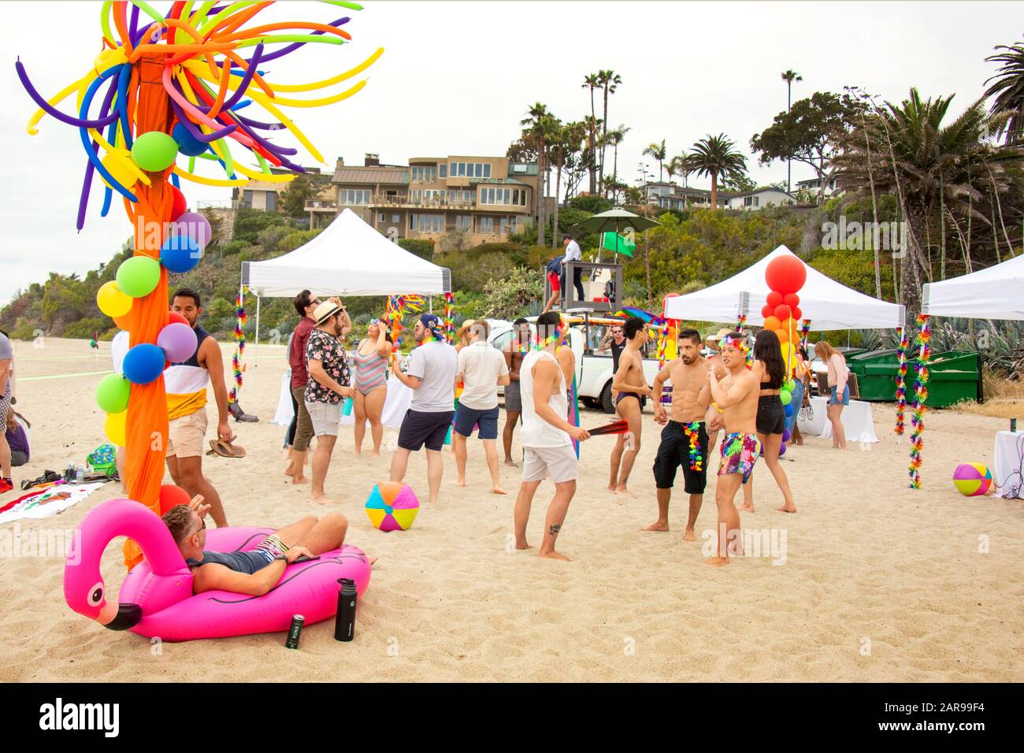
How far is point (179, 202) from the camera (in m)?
4.301
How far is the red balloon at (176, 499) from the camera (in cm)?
423.4
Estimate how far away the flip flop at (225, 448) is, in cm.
660.2
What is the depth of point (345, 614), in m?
3.969
